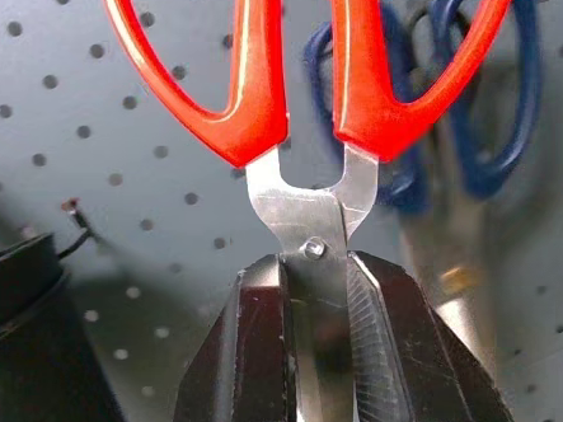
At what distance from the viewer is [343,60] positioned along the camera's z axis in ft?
0.32

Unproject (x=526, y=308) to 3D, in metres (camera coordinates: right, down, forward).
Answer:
(0.127, 0.051, 0.260)

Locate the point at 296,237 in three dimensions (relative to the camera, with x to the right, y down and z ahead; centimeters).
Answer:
(0.3, 0.5, 9.9)

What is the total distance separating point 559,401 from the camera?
0.915ft

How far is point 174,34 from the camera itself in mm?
222

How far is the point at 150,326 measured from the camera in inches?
10.03

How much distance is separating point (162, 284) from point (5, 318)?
0.09 metres

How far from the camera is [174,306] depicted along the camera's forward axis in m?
0.25

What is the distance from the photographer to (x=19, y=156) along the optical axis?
232 millimetres

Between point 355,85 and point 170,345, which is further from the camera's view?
point 170,345

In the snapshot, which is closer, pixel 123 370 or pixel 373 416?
pixel 373 416

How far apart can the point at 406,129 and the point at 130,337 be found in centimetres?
20.5

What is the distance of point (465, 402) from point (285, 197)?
0.170 feet

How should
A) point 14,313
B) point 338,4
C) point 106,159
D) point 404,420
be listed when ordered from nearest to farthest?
point 404,420
point 338,4
point 14,313
point 106,159

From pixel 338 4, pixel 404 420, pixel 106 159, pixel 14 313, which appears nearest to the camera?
pixel 404 420

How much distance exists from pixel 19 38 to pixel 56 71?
0.068 ft

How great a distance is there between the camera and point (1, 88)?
0.737ft

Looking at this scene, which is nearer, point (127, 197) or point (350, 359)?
point (350, 359)

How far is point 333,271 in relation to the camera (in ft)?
0.32

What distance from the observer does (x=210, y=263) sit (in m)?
0.25

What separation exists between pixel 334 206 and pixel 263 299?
0.03 m

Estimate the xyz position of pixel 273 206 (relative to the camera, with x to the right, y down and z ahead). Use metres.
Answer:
(-0.002, -0.001, 0.100)

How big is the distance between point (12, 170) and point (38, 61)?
5.3 cm
